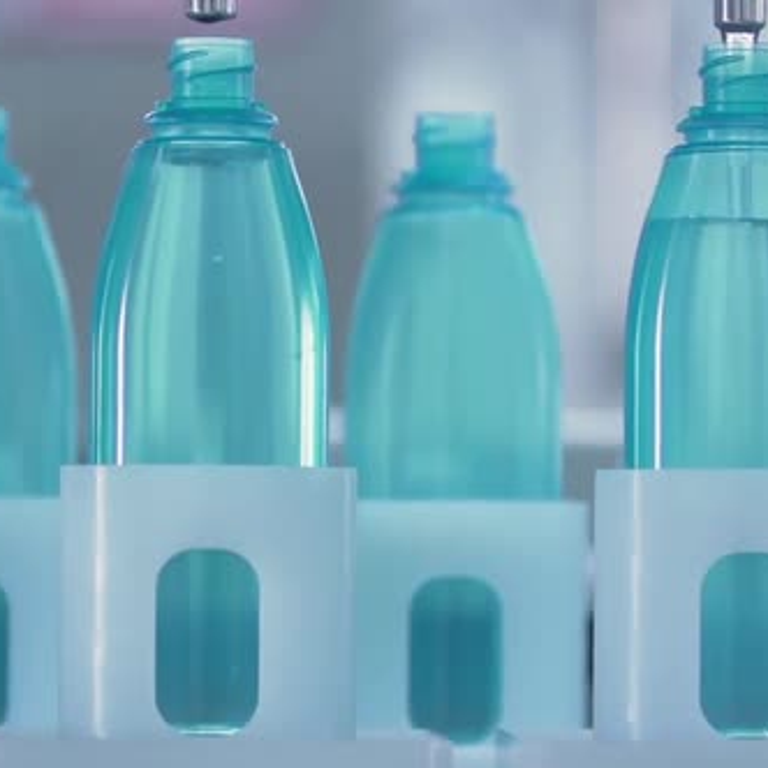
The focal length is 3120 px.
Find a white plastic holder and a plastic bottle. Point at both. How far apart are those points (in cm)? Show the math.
White plastic holder: pixel (678, 565), depth: about 84.4 cm
Plastic bottle: pixel (211, 345), depth: about 87.2 cm
Difference across the image: about 14.1 cm
Depth difference = 87.2 - 84.4 = 2.8 cm
Straight-line distance = sqrt(difference across the image^2 + depth difference^2) = sqrt(14.1^2 + 2.8^2) = 14.4 cm
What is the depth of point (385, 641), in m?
0.937
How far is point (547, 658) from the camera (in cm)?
94.3
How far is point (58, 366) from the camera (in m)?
1.002
